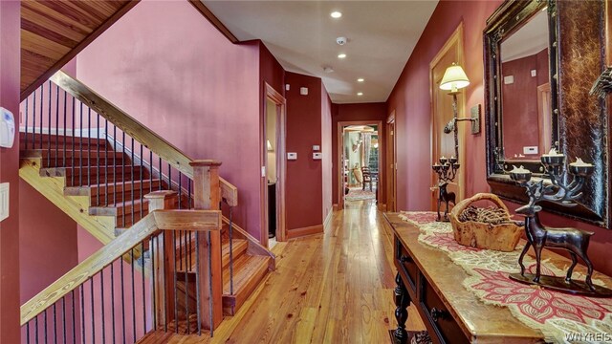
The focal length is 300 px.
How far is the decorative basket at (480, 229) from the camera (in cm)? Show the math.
Edge pixels: (451, 226), (522, 226)
True span: about 26.3 cm
Span in the image = 522 - 451 = 71 px
Distance from the camera = focal length * true span / span in the image = 300 * 26.3 / 71 = 111.1 cm
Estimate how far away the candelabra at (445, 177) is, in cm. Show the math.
Edge pixels: (445, 157), (448, 221)
True span: about 37.5 cm
Span in the image = sqrt((448 - 445)^2 + (221 - 157)^2) = 64 px
Distance from the camera = focal length * true span / span in the image = 300 * 37.5 / 64 = 175.8 cm
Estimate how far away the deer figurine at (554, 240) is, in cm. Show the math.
Edge pixels: (536, 204), (536, 282)
True span: about 21.3 cm
Span in the image = 282 - 204 = 78 px
Distance from the camera = focal length * true span / span in the image = 300 * 21.3 / 78 = 81.9 cm
